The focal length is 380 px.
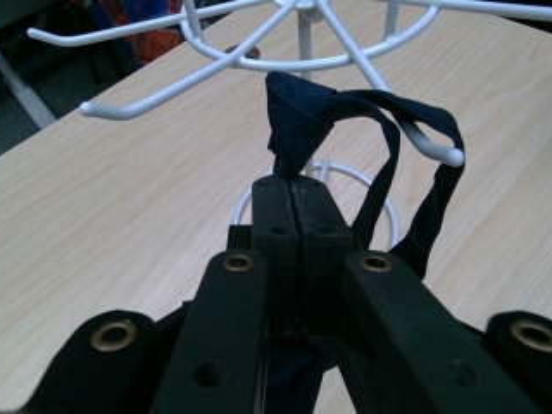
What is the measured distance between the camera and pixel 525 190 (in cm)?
32.6

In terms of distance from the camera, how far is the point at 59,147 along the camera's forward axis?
1.287 ft

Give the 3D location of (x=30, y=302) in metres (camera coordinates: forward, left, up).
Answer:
(0.298, 0.202, -0.079)

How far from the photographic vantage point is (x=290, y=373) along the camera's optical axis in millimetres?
93

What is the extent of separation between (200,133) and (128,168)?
81 mm

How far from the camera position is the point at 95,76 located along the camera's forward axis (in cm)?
135.3

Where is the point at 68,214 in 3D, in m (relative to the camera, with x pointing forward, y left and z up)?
(0.343, 0.196, -0.007)

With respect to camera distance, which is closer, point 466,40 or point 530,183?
point 530,183

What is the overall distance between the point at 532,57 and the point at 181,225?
42.0cm

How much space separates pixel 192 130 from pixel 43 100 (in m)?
1.256

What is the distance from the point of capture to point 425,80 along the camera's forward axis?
41.1cm

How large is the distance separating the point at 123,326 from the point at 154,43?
0.980m

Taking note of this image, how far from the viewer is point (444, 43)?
0.444 m

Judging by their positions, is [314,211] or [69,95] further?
[69,95]

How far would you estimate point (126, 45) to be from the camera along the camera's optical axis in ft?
3.075

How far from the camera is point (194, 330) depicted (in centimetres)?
5.8

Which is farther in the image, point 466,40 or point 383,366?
point 466,40
